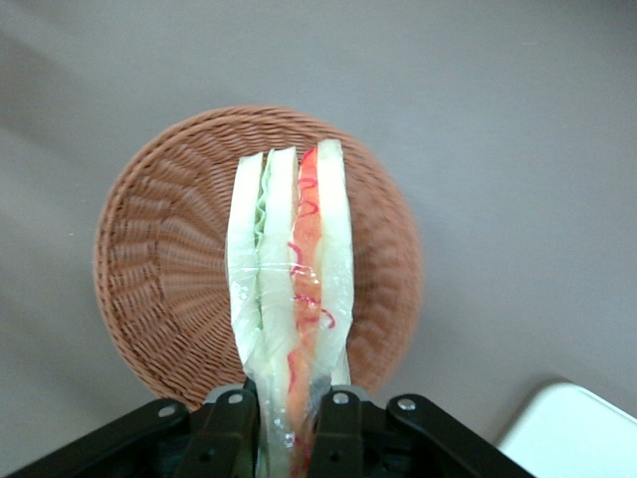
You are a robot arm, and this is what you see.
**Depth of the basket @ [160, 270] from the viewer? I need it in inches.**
I'd estimate 15.2 inches.

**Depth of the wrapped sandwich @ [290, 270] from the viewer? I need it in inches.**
I'd estimate 5.4 inches.

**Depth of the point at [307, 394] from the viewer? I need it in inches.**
I'd estimate 4.7 inches.

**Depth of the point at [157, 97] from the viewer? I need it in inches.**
I'd estimate 14.9 inches.

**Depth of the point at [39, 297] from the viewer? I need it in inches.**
I'd estimate 16.4 inches.

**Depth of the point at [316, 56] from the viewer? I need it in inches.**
I'd estimate 14.2 inches.

